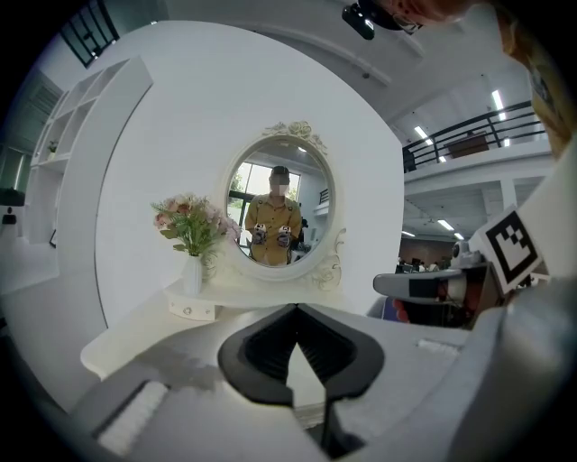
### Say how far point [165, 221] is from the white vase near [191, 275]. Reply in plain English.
I get 0.179 m.

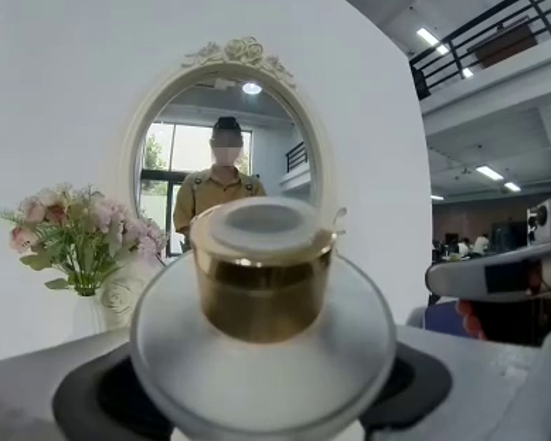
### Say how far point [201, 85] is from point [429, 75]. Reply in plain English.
I get 3.535 m.

